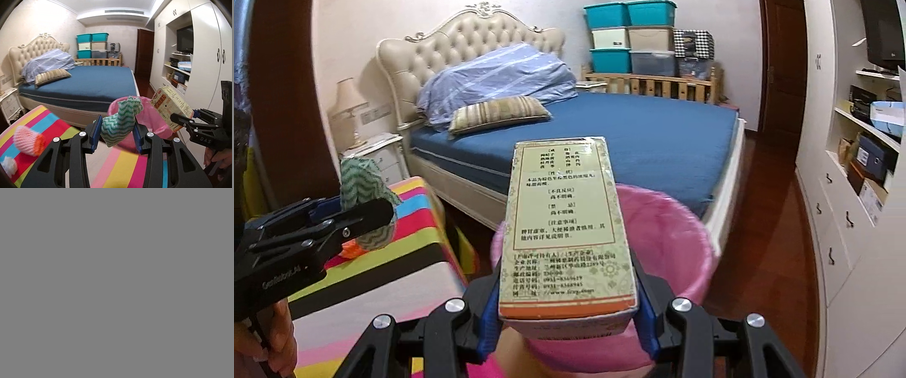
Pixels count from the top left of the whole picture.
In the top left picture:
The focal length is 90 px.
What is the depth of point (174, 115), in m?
0.147
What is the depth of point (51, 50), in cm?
155.2
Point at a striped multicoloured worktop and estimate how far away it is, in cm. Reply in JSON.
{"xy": [120, 167], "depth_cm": 15.0}
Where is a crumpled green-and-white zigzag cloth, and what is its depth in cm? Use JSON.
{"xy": [118, 124], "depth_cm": 9.1}
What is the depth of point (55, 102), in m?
0.811
